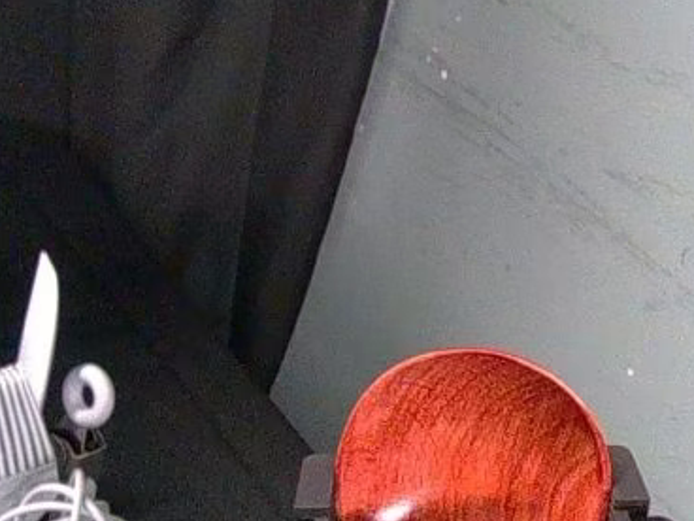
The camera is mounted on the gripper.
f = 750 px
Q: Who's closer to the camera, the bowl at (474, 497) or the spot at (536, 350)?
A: bowl at (474, 497)
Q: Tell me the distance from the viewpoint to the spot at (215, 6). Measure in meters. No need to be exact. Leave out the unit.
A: 0.77
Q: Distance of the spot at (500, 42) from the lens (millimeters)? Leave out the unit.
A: 710
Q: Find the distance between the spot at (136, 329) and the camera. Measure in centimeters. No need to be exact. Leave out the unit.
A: 62
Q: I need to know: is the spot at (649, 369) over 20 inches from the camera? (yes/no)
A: Yes.
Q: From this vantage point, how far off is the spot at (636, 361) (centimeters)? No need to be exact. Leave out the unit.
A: 67
